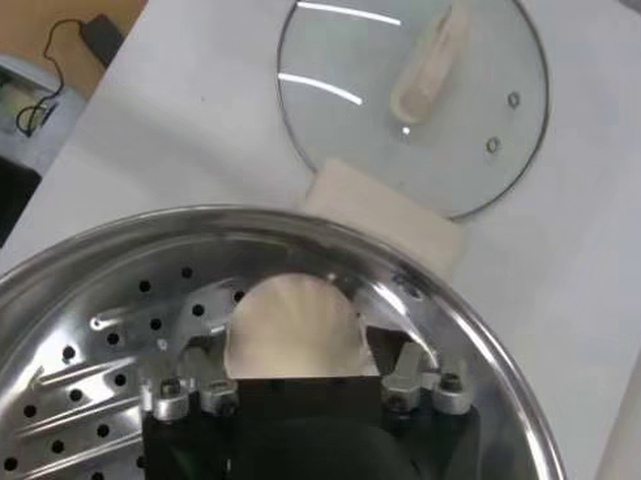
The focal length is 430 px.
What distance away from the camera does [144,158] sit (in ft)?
1.265

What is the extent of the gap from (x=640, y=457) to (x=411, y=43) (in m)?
0.469

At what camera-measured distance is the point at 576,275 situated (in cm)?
45.5

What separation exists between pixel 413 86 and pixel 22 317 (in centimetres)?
34.9

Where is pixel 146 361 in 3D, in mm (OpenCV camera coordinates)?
(-104, 73, 248)

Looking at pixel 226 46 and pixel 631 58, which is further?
pixel 631 58

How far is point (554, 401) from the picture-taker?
0.435 m

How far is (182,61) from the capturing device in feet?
1.321

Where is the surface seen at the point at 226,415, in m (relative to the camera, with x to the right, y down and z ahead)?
(-0.033, 0.061, 0.146)

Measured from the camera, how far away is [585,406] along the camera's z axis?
44.0 centimetres

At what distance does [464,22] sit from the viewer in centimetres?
41.2

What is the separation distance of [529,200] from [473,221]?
66 mm

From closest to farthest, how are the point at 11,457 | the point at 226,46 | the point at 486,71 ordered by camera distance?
1. the point at 11,457
2. the point at 226,46
3. the point at 486,71

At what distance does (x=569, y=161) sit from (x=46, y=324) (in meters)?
0.494

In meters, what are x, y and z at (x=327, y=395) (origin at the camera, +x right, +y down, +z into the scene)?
(0.002, 0.057, 0.157)

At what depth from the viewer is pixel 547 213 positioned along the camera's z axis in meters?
0.457

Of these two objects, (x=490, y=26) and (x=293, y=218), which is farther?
(x=490, y=26)

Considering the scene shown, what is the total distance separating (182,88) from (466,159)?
0.288 meters

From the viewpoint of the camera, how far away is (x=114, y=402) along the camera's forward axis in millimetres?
230

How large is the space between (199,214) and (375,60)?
31.9cm

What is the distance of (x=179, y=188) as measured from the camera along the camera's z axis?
389 millimetres

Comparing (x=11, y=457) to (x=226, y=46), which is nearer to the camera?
(x=11, y=457)

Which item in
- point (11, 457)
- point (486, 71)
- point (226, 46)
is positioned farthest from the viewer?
point (486, 71)
